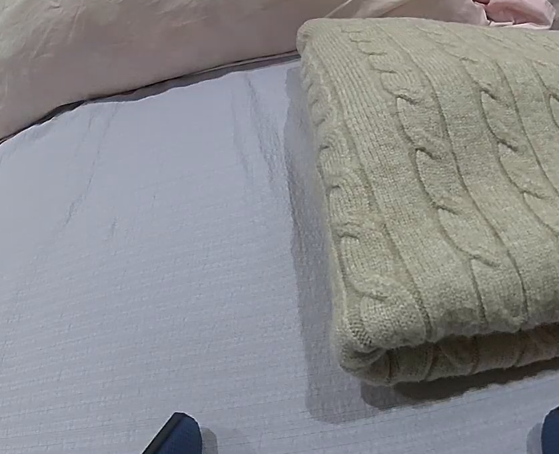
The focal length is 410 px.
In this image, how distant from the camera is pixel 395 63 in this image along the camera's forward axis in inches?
5.15

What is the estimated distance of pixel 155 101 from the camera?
0.908 ft

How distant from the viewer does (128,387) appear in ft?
0.395

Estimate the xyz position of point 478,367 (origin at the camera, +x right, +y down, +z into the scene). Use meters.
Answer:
(0.054, 0.038, 0.099)

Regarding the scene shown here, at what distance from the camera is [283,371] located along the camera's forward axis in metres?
0.115

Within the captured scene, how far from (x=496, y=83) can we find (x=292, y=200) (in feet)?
0.299

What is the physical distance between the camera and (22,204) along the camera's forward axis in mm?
221

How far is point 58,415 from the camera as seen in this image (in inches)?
4.58

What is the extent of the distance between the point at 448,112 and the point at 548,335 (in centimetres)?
7.3

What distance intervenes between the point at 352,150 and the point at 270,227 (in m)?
0.057

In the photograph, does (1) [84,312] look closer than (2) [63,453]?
No

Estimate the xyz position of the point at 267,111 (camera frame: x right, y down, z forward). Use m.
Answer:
(-0.009, -0.067, 0.233)

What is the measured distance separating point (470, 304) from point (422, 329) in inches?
0.50

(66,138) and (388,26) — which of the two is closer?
(388,26)

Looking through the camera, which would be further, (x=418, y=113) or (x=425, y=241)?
(x=418, y=113)

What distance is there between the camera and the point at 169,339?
0.131 meters

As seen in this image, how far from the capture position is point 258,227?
162 millimetres

